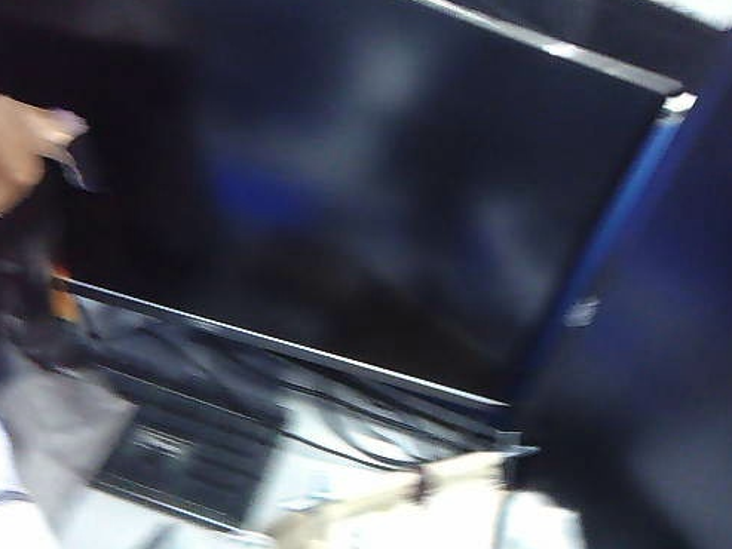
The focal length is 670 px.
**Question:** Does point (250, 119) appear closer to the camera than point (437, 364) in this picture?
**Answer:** yes

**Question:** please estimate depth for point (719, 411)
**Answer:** 52.1 cm

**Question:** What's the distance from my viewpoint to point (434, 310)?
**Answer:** 64.0 cm

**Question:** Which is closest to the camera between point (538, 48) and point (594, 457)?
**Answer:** point (538, 48)

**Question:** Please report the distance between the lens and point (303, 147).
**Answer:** 56.5 cm

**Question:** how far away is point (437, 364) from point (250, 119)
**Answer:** 29.7 cm

